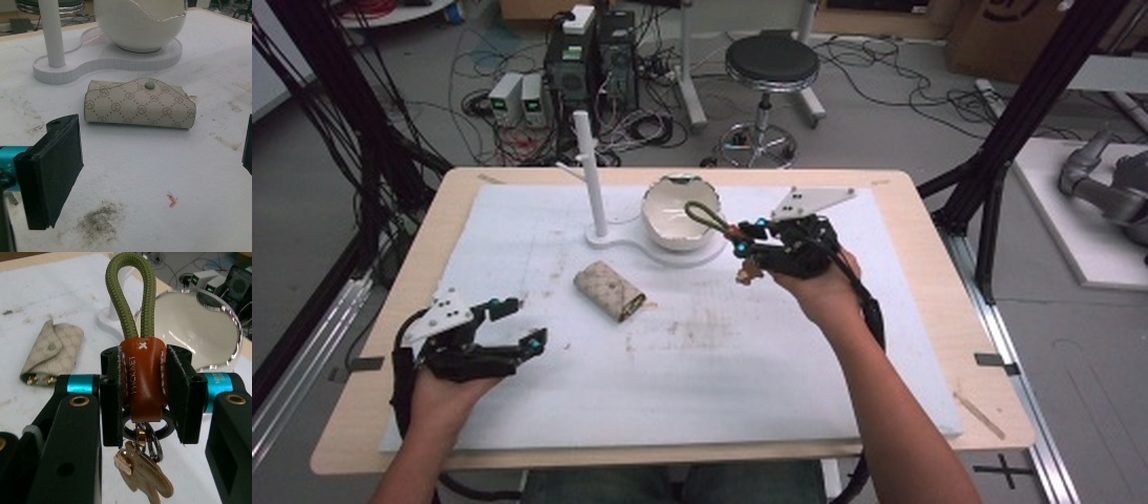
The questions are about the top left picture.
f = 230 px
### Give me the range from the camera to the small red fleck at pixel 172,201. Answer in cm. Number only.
17.3

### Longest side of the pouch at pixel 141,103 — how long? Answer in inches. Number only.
4.2

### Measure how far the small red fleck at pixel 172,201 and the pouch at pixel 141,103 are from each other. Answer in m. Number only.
0.095

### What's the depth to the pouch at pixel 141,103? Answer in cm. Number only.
22.1

